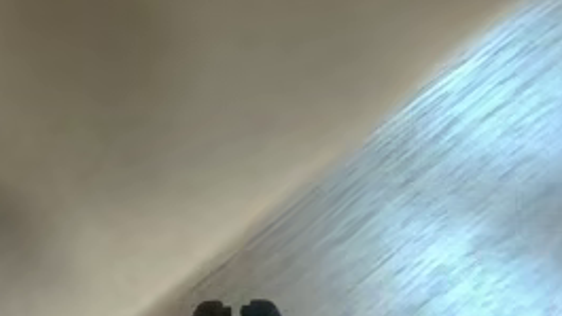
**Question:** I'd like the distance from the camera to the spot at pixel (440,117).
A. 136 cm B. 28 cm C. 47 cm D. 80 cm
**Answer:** B

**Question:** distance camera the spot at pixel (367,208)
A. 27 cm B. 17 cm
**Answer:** A

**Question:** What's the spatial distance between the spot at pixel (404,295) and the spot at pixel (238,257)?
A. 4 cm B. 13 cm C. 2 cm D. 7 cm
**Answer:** D

